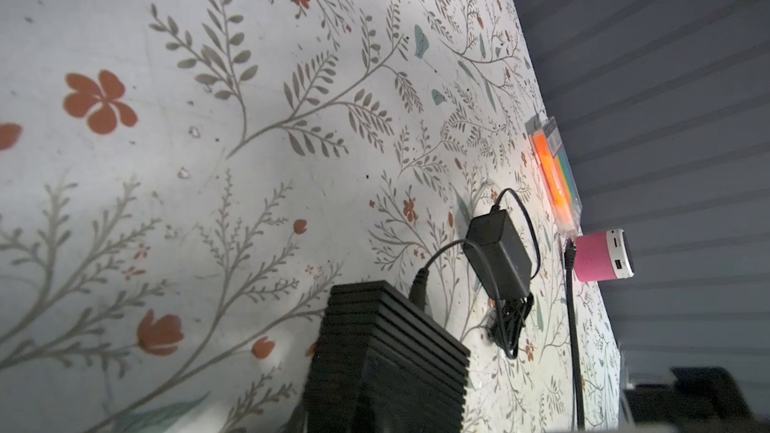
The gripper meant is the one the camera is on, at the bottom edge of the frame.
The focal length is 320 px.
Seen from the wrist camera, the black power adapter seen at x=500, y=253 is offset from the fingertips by 11 cm to the right.
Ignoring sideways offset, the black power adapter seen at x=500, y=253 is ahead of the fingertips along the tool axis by 12 cm.
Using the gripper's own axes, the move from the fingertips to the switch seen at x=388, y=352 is 2 cm to the right, 1 cm up and 2 cm forward.
